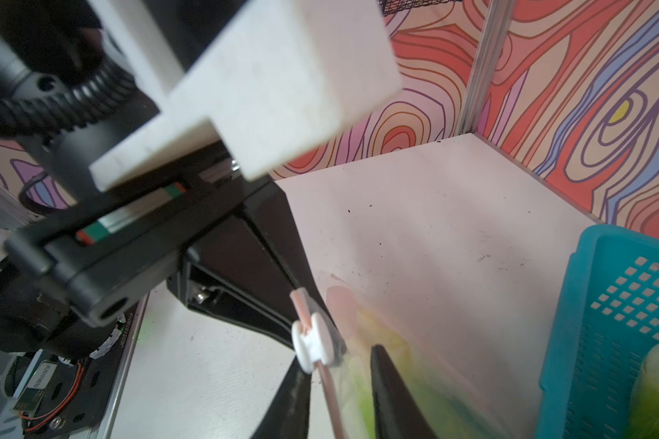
end effector to the blue basket at (630,299) axial: 14.6 centimeters.
sideways move to the blue basket at (630,299): 32.0 centimeters right.
